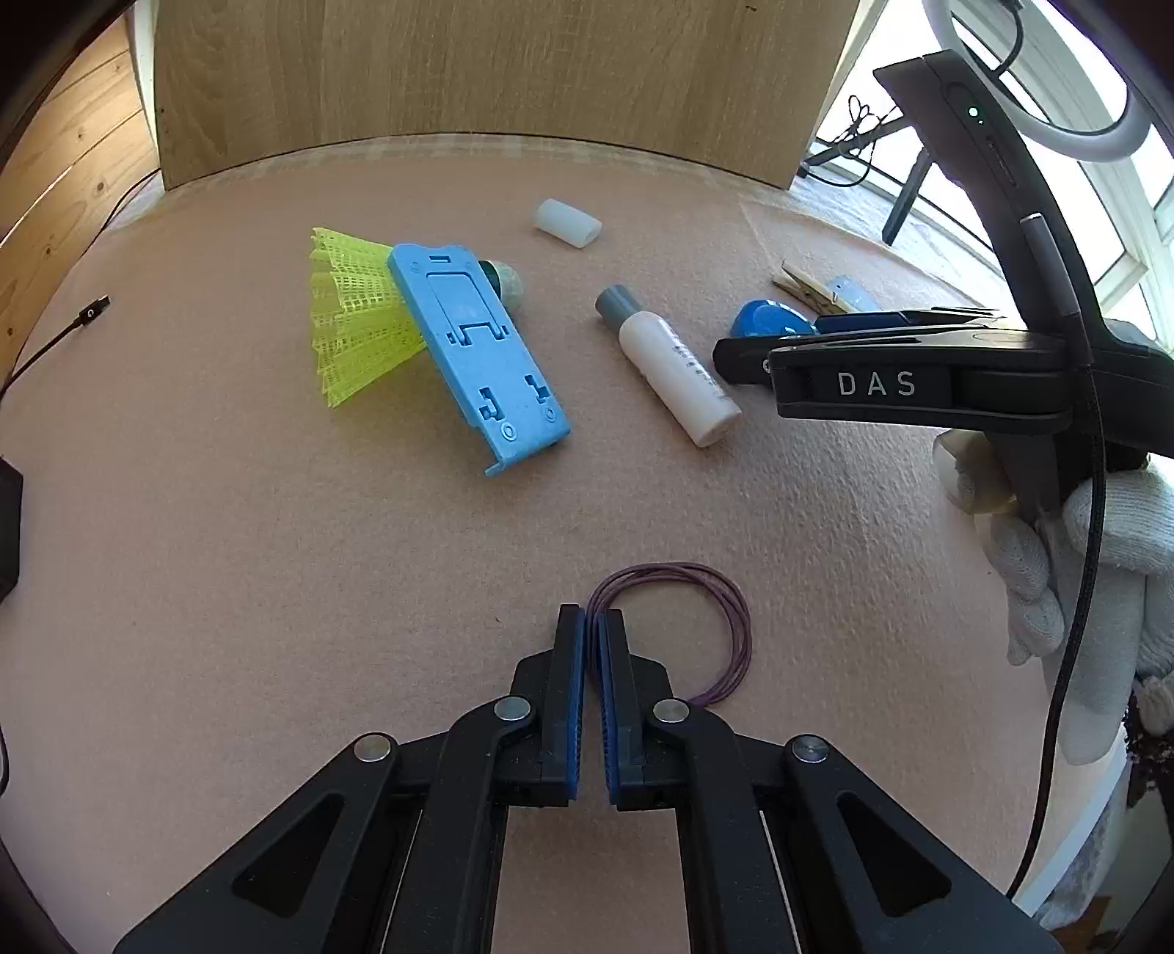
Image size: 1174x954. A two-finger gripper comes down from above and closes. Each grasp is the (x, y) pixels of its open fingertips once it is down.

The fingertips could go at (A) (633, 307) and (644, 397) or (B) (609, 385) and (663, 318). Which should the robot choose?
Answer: B

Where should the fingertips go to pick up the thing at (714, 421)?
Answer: [[599, 418], [696, 331]]

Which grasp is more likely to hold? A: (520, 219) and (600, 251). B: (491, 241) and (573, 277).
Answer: A

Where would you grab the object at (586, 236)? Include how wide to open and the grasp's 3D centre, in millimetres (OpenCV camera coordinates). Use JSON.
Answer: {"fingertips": [[527, 216], [606, 245]], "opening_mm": 44, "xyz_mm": [-12, -134, 195]}

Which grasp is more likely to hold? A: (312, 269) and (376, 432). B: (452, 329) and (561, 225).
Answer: A

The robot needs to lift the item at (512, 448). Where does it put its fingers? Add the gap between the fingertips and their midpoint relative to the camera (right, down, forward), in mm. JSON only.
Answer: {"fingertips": [[316, 401], [478, 255]], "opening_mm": 80, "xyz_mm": [-60, -59, 128]}

